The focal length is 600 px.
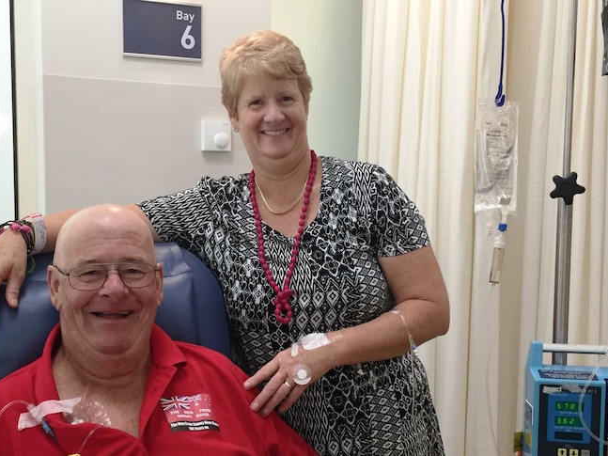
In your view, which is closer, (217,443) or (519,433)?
(217,443)

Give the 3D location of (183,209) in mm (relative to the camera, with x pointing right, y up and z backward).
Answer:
(-308, 48, -1531)

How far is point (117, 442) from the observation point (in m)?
1.18

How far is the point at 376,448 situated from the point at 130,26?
1.44 metres

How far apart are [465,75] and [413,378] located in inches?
38.7

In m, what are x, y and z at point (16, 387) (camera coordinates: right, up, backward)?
(-0.58, -0.32, -1.20)

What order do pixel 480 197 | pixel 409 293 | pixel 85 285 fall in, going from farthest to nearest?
pixel 480 197, pixel 409 293, pixel 85 285

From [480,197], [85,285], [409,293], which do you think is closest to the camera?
[85,285]

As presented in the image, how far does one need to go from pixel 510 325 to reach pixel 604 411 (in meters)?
0.81

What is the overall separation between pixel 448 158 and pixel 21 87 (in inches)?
58.8

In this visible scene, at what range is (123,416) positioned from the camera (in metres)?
1.26

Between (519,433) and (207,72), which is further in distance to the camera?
(207,72)

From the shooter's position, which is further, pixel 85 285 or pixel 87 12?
pixel 87 12

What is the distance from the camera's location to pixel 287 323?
4.62 ft

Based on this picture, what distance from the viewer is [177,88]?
196cm

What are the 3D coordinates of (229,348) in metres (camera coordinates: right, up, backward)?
(-0.19, -0.30, -1.52)

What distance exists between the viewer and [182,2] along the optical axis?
76.4 inches

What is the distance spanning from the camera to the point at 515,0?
1999mm

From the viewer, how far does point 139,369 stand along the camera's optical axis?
133 cm

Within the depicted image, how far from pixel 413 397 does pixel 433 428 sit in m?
0.13

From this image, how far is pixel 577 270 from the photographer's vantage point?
181 cm

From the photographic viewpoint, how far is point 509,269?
204cm

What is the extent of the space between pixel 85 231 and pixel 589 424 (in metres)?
1.11
